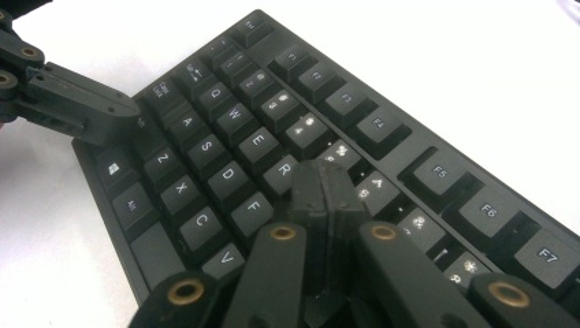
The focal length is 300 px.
1. Could you figure out which of the spot at pixel (304,233) and the spot at pixel (222,120) is farther away?
A: the spot at pixel (304,233)
B: the spot at pixel (222,120)
B
2. Could you figure out which of the spot at pixel (52,81) and the spot at pixel (182,93) is farther away?
A: the spot at pixel (182,93)
B: the spot at pixel (52,81)
A
3. If you stretched a string from the spot at pixel (304,233) straight to the spot at pixel (222,120), how long would it be?
A: 23mm
B: 44mm
C: 12mm
D: 84mm
D
4. Distance of the spot at pixel (279,60) from the lens?
A: 145mm
B: 285mm
A
5. For this image, determine the depth of the spot at pixel (159,186).
A: 63mm
B: 127mm
B
6. How far away does the spot at pixel (214,96) sit from the point where this was shot?
A: 69mm
B: 143mm
C: 297mm
B
